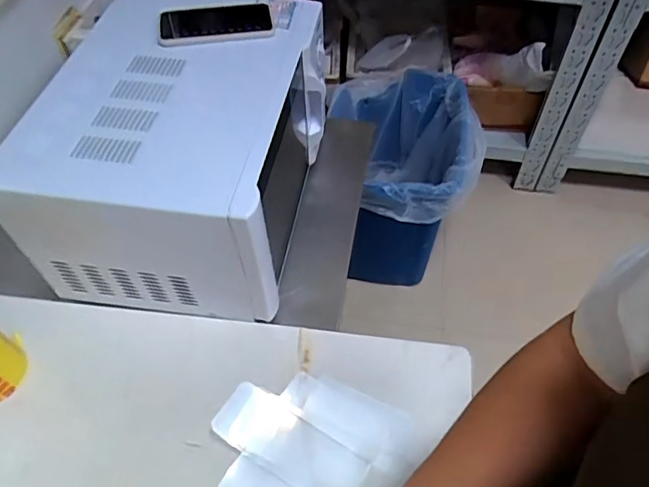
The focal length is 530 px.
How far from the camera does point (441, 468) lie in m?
0.459

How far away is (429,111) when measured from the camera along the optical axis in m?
1.630

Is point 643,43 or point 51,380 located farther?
point 643,43

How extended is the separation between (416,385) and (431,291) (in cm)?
133.8

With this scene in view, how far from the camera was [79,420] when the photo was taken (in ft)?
2.240

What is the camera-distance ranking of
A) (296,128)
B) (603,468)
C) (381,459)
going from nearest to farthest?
(603,468)
(381,459)
(296,128)

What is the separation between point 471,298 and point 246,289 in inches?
60.06

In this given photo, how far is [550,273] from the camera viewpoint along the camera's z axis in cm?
205.6

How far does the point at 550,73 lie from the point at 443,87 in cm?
36.9

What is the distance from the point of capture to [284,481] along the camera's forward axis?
24.96 inches

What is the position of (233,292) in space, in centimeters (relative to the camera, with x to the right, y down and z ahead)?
(-12.1, 6.6, 71.9)

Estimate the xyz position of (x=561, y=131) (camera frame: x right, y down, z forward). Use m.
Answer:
(0.803, -0.379, 1.730)

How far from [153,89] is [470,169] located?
2.702ft

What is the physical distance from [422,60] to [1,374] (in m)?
1.446

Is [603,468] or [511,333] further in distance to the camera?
[511,333]

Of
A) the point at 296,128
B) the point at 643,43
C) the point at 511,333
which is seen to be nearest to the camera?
the point at 296,128

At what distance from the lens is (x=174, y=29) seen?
78.7 cm

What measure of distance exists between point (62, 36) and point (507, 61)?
123.6 cm

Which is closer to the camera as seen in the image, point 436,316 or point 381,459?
point 381,459

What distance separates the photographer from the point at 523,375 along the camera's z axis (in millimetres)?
425

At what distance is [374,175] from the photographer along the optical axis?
1.897 meters

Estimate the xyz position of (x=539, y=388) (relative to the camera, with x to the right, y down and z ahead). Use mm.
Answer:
(171, 115, 413)

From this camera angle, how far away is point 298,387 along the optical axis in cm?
70.3
